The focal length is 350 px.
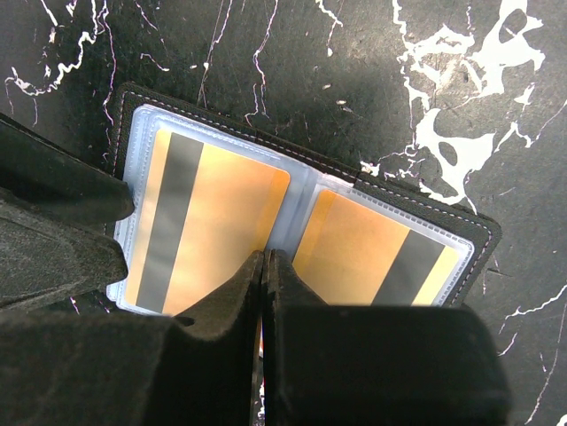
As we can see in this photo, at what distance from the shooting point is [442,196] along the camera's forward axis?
0.131m

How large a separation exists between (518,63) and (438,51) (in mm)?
25

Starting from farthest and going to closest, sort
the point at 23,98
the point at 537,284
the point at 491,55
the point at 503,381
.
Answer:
the point at 23,98
the point at 537,284
the point at 491,55
the point at 503,381

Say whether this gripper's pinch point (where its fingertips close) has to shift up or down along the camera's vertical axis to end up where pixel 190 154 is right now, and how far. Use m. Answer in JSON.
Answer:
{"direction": "up", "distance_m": 0.041}

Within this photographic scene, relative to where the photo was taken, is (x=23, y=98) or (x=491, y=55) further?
(x=23, y=98)

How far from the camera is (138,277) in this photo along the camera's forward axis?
15.8cm

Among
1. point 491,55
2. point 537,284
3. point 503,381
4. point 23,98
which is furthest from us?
point 23,98

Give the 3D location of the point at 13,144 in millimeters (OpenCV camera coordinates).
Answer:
(-95, -25, 121)

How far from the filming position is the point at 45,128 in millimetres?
159

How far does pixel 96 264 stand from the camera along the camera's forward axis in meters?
0.097

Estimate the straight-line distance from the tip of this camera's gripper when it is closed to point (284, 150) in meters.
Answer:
0.045

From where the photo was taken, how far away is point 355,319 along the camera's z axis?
33 mm

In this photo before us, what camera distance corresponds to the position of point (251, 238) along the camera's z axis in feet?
0.471

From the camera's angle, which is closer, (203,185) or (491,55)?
(491,55)

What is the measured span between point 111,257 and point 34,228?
0.020m

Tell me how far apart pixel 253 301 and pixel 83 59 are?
0.123m

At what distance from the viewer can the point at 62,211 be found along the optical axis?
134mm

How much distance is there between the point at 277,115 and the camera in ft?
0.441

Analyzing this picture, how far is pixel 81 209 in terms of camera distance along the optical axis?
13.7cm

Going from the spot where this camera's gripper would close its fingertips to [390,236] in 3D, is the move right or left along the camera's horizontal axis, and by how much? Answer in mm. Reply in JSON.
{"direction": "right", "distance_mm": 49}

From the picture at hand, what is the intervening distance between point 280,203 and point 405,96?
0.196 ft

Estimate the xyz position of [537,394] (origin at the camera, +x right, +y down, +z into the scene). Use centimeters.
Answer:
(10.8, 7.6, 14.7)

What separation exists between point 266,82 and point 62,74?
0.091 meters

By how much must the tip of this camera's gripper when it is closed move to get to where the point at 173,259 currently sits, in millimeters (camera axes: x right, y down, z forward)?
(-40, 2, 3)

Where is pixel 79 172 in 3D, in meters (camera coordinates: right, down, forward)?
(-0.078, -0.017, 0.132)

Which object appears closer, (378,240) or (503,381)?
(503,381)

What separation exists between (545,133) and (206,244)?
13.1 centimetres
